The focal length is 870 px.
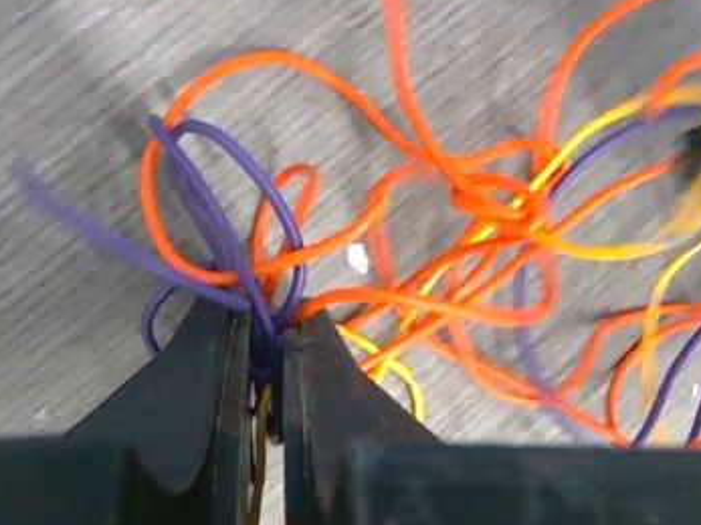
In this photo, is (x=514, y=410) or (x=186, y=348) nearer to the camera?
(x=186, y=348)

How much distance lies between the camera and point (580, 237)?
184 millimetres

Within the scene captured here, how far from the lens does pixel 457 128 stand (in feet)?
0.539

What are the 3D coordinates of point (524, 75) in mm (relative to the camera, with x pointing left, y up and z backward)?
(-33, 36, -167)

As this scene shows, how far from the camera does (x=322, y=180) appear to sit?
6.11 inches

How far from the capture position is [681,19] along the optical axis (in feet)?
0.589

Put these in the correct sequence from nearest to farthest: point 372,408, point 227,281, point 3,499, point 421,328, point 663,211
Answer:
point 3,499, point 372,408, point 227,281, point 421,328, point 663,211

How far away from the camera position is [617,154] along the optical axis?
18.2 cm

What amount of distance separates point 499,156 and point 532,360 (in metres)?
0.046

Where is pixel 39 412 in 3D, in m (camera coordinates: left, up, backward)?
(0.052, -0.025, -0.145)

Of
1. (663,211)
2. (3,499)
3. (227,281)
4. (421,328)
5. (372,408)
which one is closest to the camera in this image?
(3,499)

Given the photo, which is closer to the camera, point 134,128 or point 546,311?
point 134,128

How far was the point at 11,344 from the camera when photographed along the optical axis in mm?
140

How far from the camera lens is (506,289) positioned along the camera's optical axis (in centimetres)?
17.9

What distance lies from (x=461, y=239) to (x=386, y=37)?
42 millimetres

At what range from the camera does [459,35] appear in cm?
15.9

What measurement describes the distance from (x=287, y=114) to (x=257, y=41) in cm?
1.4

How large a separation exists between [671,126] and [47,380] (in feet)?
0.440

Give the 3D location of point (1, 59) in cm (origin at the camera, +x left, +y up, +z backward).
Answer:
(5.3, 3.1, -12.7)

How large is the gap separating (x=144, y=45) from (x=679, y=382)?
0.144 metres

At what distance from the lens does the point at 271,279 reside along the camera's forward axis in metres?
0.140

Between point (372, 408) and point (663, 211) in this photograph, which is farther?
point (663, 211)

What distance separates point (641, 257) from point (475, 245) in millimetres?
44
